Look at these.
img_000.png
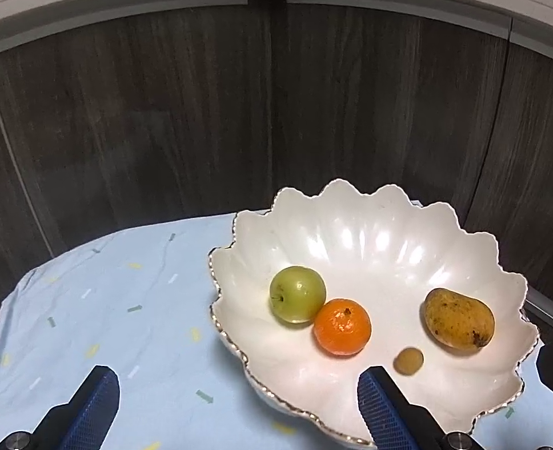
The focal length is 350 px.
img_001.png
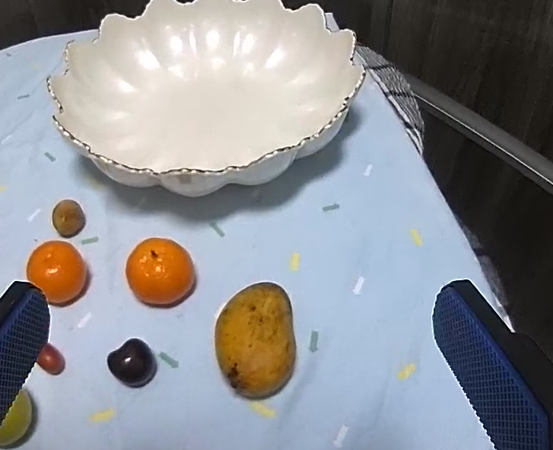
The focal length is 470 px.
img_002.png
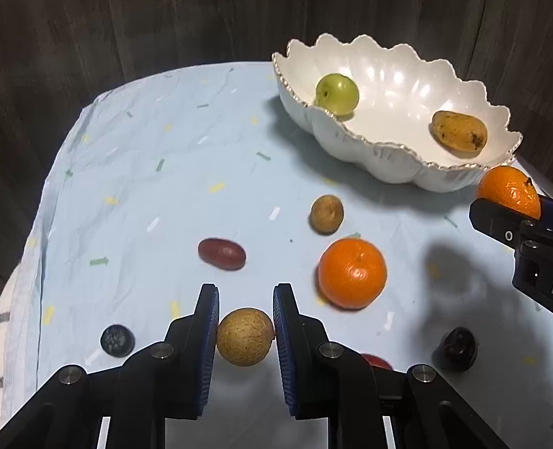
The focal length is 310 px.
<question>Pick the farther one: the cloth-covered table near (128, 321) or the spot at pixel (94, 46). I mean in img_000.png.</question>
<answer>spot at pixel (94, 46)</answer>
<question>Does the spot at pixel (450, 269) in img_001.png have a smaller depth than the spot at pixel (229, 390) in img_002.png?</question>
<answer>No.</answer>
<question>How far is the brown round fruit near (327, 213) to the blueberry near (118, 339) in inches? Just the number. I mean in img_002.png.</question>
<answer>6.5</answer>
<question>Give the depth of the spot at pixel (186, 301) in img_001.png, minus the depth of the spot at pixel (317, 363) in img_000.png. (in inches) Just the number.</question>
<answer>2.1</answer>
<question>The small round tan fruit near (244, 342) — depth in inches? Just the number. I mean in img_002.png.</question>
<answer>4.1</answer>
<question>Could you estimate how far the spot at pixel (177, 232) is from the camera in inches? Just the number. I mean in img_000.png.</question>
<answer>16.4</answer>
